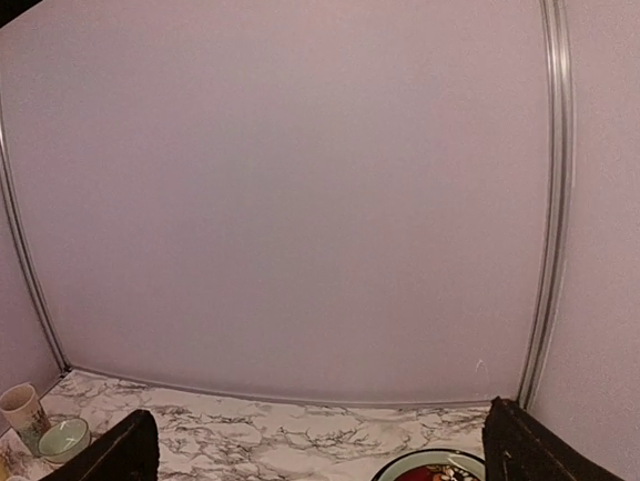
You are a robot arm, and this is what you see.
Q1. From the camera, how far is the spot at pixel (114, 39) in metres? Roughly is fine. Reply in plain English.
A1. Along the camera's viewing axis, the spot at pixel (114, 39) is 0.60 m out.

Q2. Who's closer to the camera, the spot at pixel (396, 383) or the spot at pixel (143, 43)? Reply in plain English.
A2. Between the spot at pixel (396, 383) and the spot at pixel (143, 43), the one more in the foreground is the spot at pixel (143, 43).

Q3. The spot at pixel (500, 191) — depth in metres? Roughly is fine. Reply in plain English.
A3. As far as I can tell, the spot at pixel (500, 191) is 0.57 m from the camera.

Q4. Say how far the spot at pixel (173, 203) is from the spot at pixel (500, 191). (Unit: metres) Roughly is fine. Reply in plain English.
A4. The distance from the spot at pixel (173, 203) to the spot at pixel (500, 191) is 0.58 m.

